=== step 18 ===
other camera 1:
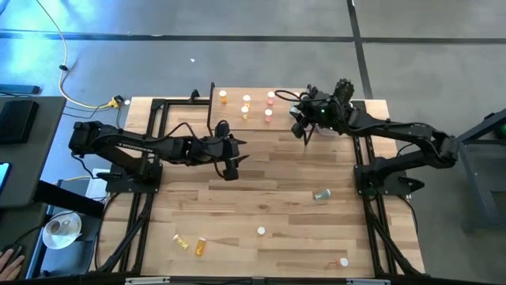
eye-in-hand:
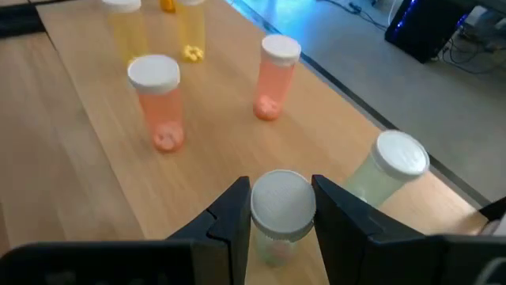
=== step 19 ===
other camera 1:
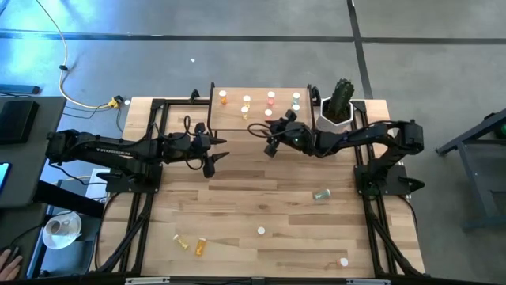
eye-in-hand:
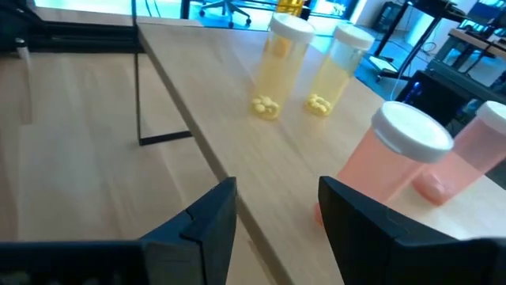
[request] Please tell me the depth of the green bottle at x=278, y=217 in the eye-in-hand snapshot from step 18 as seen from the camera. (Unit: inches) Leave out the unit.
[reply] 3.5
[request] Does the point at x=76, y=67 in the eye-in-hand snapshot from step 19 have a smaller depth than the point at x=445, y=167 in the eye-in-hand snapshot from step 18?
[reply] Yes.
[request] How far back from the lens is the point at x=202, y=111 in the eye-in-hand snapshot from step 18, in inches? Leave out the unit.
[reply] 8.2
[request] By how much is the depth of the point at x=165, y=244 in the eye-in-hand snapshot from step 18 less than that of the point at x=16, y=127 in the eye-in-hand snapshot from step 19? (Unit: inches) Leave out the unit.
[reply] 9.8
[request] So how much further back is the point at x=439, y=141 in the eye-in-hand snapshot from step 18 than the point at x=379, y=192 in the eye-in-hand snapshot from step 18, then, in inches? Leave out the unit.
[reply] 61.1
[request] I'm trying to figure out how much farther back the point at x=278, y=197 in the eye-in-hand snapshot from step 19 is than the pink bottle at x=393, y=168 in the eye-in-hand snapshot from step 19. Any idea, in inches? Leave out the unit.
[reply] 1.6
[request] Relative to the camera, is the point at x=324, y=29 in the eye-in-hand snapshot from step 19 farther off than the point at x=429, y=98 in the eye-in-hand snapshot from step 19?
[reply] Yes.
